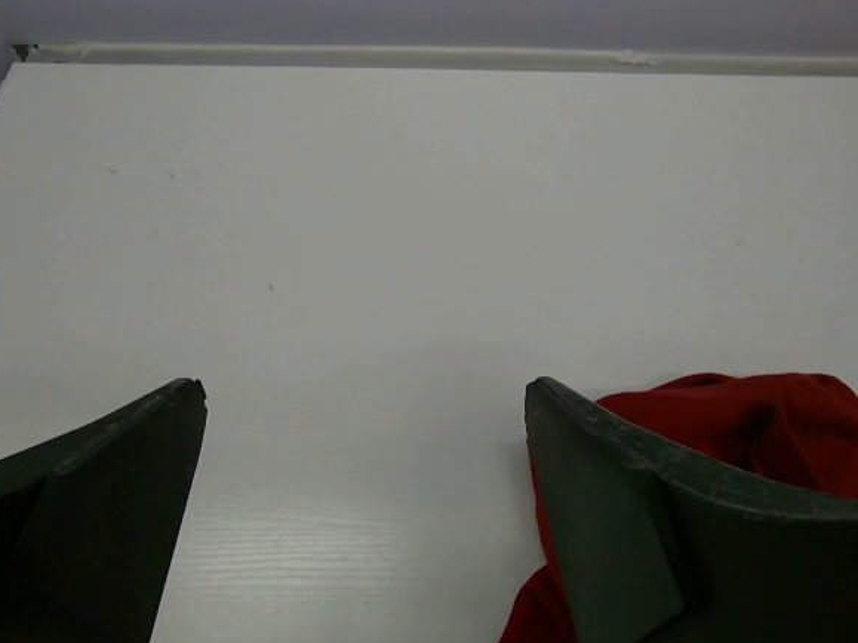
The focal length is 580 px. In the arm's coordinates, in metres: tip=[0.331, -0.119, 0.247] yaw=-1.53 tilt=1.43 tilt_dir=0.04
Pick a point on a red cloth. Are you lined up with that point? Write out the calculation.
Red cloth: at (780, 427)
Going straight down, the gripper lands at: (376, 549)
Offset right in the picture ≈ 0.215 m
Offset up in the picture ≈ 0.044 m
Picture right, in the arm's axes = (cos(yaw), sin(yaw)) = (cos(-1.53), sin(-1.53)) = (0.041, -0.999)
Picture up, in the arm's axes = (-sin(yaw), cos(yaw)) = (0.999, 0.041)
Move = offset right × picture right + offset up × picture up = 0.215 × (0.041, -0.999) + 0.044 × (0.999, 0.041) = (0.053, -0.213) m
New position = tip + move = (0.331, -0.119) + (0.053, -0.213) = (0.384, -0.332) m
Distance to move = √(0.053² + (-0.213)²) = 0.219 m
Lined up (within 0.02 m)? 0.219 ≥ 0.02, so no
